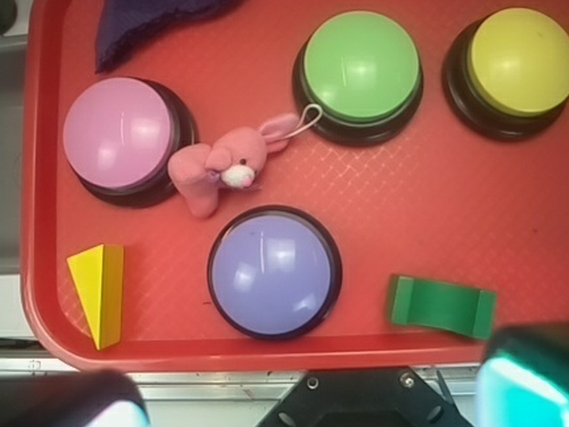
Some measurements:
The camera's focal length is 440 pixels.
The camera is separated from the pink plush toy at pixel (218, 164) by 264 millimetres.
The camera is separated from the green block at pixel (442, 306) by 261 millimetres.
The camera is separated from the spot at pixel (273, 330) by 255 millimetres.
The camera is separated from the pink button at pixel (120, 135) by 277 millimetres.
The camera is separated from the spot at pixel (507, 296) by 275 millimetres.
